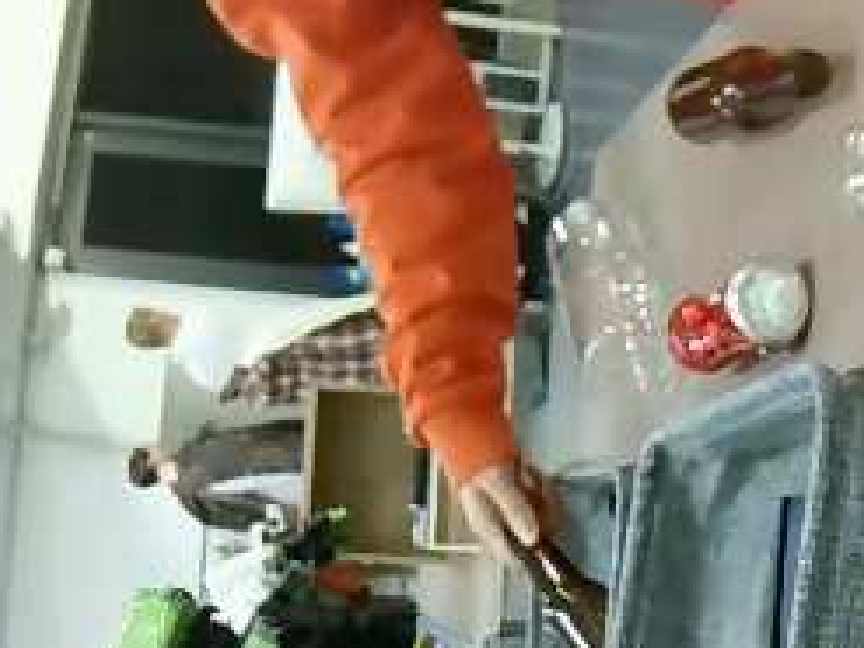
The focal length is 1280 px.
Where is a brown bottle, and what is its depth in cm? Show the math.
Position in the image: (743, 89)
Endpoints: (740, 47), (757, 129)
Size in pixels = √((757 − 740)² + (129 − 47)²) = 84 px
True size ≈ 5.2 cm
Distance from the camera = focal length × true size / size in pixels = 1280 × 5.2 / 84 = 79.2 cm
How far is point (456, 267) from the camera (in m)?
0.923
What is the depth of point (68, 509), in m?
5.056
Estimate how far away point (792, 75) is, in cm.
71.0
